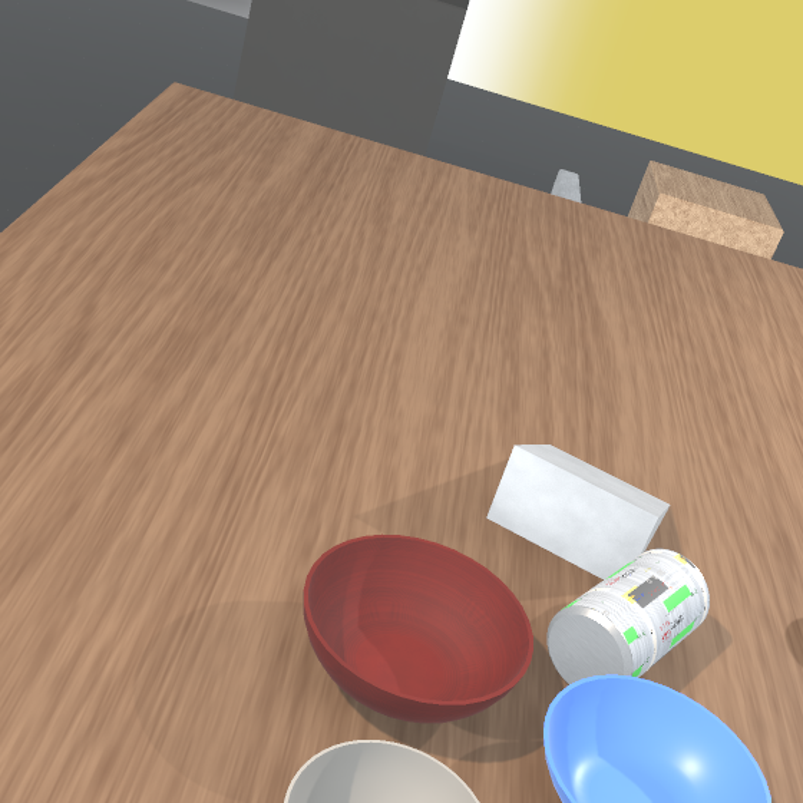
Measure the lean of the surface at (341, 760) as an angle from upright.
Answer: 9 deg
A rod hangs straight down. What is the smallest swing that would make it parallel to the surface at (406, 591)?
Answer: 42 deg
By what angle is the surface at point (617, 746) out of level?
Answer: 34 deg
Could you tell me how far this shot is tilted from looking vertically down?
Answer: 60 deg
